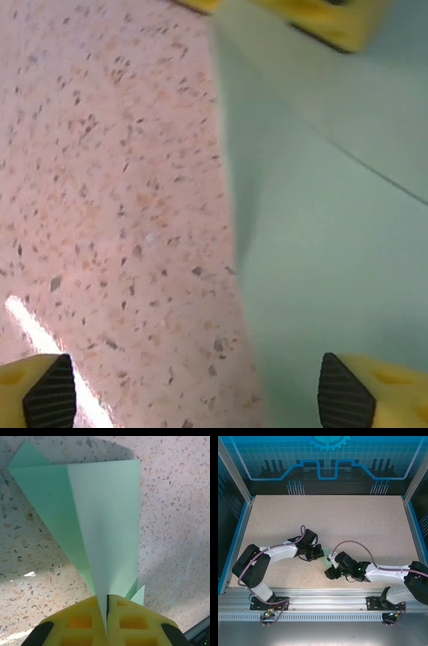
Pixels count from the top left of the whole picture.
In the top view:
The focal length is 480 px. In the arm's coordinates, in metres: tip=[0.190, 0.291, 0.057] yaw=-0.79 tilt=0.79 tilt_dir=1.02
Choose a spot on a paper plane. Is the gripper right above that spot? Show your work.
Paper plane: pixel (370, 233)
Going straight down, the gripper lands at: (235, 367)
Error right in the picture ≈ 0.042 m
Error up in the picture ≈ 0.038 m
Picture right, in the arm's axes = (cos(yaw), sin(yaw)) = (cos(-0.79), sin(-0.79)) = (0.704, -0.710)
Picture up, in the arm's axes = (-sin(yaw), cos(yaw)) = (0.710, 0.704)
Move = error right * picture right + error up * picture up = 0.042 * (0.704, -0.710) + 0.038 * (0.710, 0.704) = (0.057, -0.003) m
New position = tip + move = (0.190, 0.291) + (0.057, -0.003) = (0.247, 0.288) m
Distance to move = sqrt(0.057^2 + (-0.003)^2) = 0.057 m
Lined up (within 0.02 m)? 0.057 >= 0.02, so no
